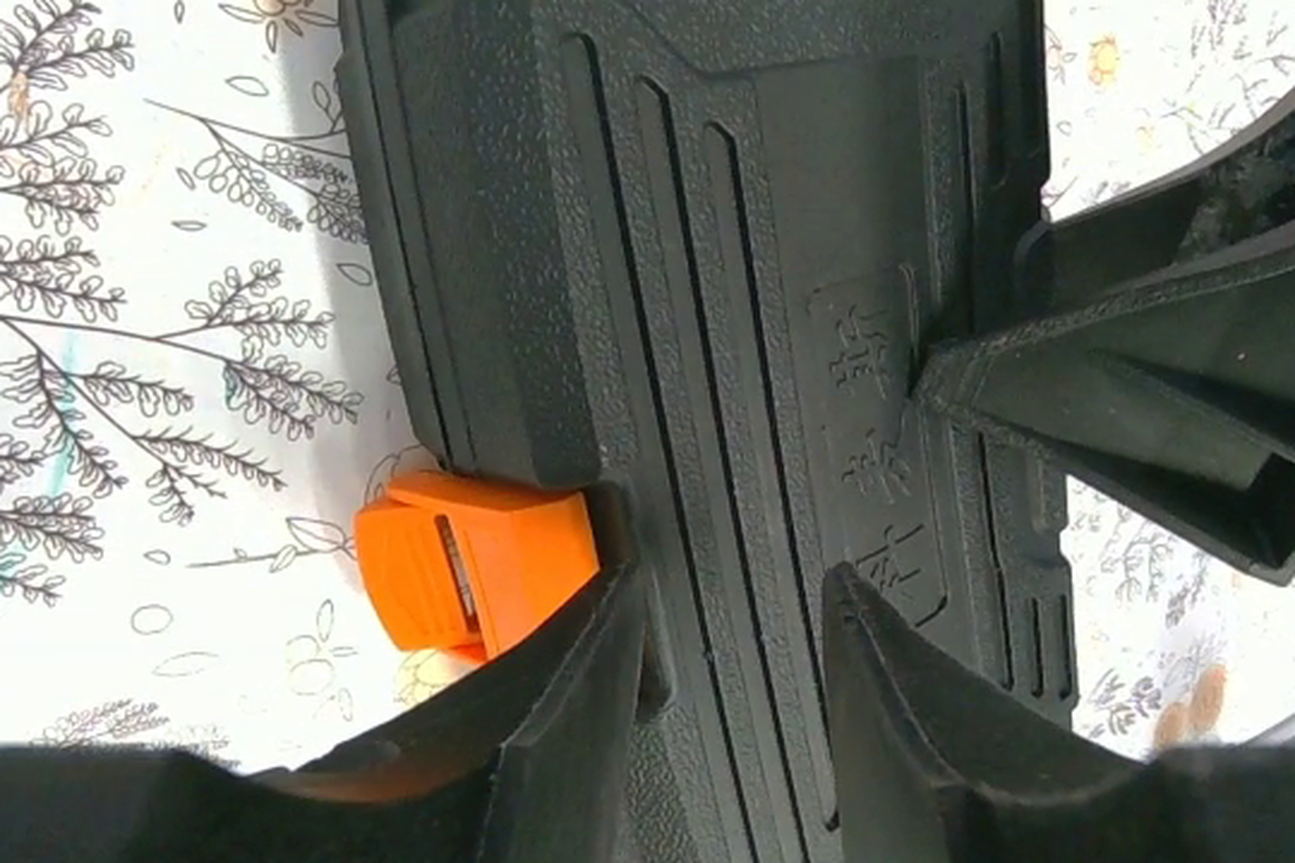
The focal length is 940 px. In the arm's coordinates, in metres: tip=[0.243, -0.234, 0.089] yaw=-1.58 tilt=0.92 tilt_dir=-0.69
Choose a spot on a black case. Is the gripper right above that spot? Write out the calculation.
Black case: at (694, 135)
Spot straight below the gripper: (672, 559)
Gap right in the image ≈ 0.005 m
Gap up in the image ≈ 0.070 m
Image right, in the arm's axes = (cos(yaw), sin(yaw)) = (cos(-1.58), sin(-1.58)) = (-0.009, -1.000)
Image up, in the arm's axes = (-sin(yaw), cos(yaw)) = (1.000, -0.009)
Move = gap right * image right + gap up * image up = 0.005 * (-0.009, -1.000) + 0.070 * (1.000, -0.009) = (0.070, -0.006) m
New position = tip + move = (0.243, -0.234) + (0.070, -0.006) = (0.313, -0.240) m
Distance to move = sqrt(0.070^2 + (-0.006)^2) = 0.070 m
Lined up (within 0.02 m)? 0.070 >= 0.02, so no
